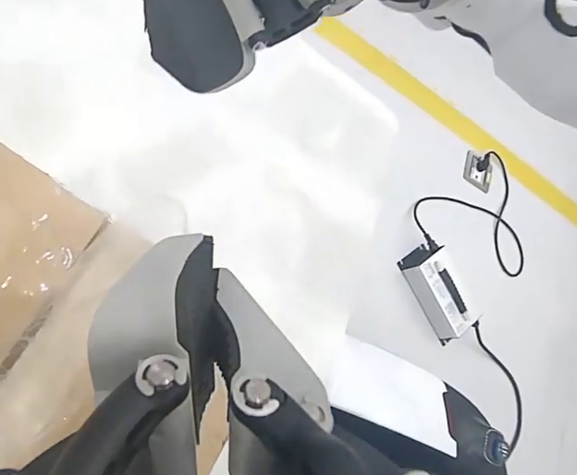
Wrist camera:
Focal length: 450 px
How much farther into the scene does the point at [558, 422] lie than the small grey power brick located at [436, 284]? Roughly is fine. Say it as you would aloud. Answer: Twenty-two centimetres.
What is the depth value of the point at [12, 321]? Roughly is fine. Say it as you would aloud. Answer: Nineteen centimetres.
Which one is farther, camera-wise: the point at [491, 456] or the point at [533, 213]? Answer: The point at [533, 213].
How much greater is the camera distance to the point at [507, 392] than to the point at [219, 64]? Roughly is fine. Say it as you would aloud. Answer: One hundred twenty-six centimetres.
Estimate the distance between the camera and the point at [271, 106]. Roughly is fine. Say it as you would aloud. Answer: Fifty-two centimetres.
how far between the small grey power brick located at [436, 284] and the point at [219, 64]
Roughly is fine. Say it as you would aloud. Answer: One hundred twenty-four centimetres.
Could you tell me how far apart the point at [491, 456] and the point at [12, 321] really are? Roughly is fine. Say it as you would aloud. Answer: Ninety-five centimetres.
